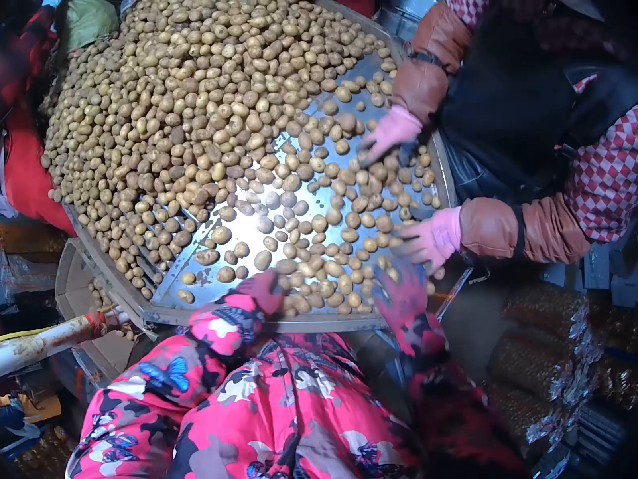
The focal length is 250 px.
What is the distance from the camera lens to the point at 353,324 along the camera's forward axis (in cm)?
46.1

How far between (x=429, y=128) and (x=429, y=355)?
0.479m

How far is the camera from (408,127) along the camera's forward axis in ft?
1.373

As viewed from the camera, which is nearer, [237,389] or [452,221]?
[237,389]

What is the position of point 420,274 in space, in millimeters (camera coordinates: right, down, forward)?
(209, 70, 471)

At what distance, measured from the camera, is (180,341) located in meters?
0.272

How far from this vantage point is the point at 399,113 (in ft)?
1.349

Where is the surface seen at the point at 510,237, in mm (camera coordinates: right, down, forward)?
(325, -4, 322)

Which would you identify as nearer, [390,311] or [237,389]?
[237,389]

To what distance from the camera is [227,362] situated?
0.316 meters

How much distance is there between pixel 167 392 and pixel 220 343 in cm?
10.7

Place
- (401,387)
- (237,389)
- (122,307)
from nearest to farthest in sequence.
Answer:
1. (237,389)
2. (401,387)
3. (122,307)

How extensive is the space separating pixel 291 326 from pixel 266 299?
0.335ft

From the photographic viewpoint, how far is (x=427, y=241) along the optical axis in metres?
0.439

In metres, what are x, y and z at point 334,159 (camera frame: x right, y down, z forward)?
(0.036, -0.174, 0.519)

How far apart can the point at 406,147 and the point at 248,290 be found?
1.328 ft

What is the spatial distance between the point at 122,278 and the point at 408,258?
0.642m

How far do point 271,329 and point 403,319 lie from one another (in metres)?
0.256

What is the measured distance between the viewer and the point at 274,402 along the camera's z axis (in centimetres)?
21.9

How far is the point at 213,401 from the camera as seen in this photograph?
21.1 cm

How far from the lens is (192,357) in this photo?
259 mm

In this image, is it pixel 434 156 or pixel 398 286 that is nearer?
pixel 398 286

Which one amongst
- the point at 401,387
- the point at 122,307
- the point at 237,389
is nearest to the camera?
the point at 237,389
